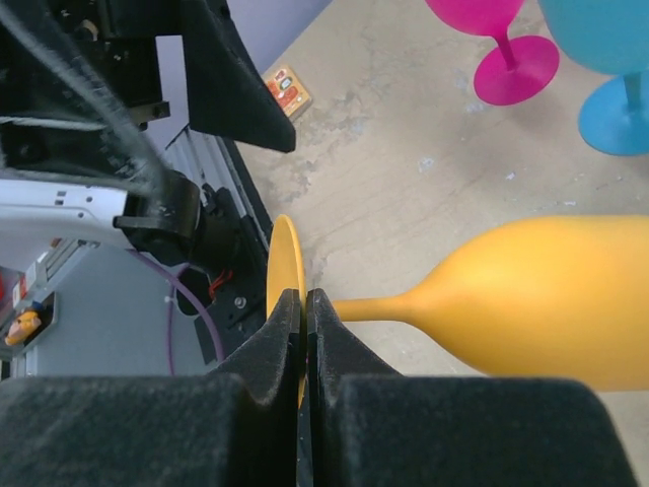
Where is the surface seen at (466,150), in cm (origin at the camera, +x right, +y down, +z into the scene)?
(13.3, -8.7, 41.9)

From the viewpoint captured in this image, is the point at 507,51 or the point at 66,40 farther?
the point at 507,51

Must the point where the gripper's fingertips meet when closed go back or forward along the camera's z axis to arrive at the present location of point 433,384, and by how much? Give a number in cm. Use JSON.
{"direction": "back", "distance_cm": 11.5}

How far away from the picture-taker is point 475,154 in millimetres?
413

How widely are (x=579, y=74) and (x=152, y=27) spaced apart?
0.345 metres

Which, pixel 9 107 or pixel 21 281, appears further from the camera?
pixel 21 281

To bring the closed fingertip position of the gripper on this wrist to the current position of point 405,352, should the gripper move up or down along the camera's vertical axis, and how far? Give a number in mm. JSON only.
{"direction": "down", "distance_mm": 77}

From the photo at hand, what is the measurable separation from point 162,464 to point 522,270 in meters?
0.151

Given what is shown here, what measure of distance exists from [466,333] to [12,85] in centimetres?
20.0

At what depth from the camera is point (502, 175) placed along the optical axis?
0.390 metres

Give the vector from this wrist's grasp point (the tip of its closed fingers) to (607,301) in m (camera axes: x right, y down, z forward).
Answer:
(0.103, 0.002, 0.002)

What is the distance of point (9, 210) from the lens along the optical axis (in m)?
0.423

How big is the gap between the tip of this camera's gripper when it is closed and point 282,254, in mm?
27

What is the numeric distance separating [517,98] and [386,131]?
0.134 m

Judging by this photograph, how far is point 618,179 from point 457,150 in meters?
0.135

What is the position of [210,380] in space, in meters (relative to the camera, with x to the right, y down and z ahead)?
(-0.009, 0.011, 0.034)

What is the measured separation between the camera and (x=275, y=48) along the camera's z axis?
0.696m

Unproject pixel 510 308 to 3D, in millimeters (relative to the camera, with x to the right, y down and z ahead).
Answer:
(64, 23, 154)

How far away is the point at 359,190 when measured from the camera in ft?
1.569

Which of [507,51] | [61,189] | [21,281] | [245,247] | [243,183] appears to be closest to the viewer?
[507,51]

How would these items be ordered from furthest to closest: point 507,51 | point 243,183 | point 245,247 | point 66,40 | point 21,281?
1. point 21,281
2. point 243,183
3. point 245,247
4. point 507,51
5. point 66,40

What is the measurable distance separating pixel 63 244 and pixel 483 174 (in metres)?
0.812

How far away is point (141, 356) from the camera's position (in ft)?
1.927

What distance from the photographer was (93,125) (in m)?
0.165

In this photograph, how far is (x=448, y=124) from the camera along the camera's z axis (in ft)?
1.451

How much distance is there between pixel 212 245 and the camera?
0.502m

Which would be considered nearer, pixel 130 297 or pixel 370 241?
pixel 370 241
